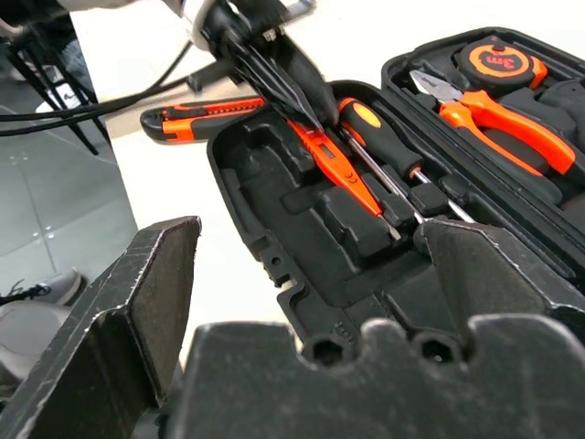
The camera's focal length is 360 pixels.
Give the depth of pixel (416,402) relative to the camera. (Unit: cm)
4.2 centimeters
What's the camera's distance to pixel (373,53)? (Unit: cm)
34.6 centimeters
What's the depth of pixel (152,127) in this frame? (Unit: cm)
29.0 centimeters
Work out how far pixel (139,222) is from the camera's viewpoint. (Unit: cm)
25.2 centimeters
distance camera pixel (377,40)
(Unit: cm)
36.0 centimeters
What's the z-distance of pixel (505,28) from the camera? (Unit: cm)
30.4 centimeters
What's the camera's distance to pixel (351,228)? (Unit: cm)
21.1 centimeters
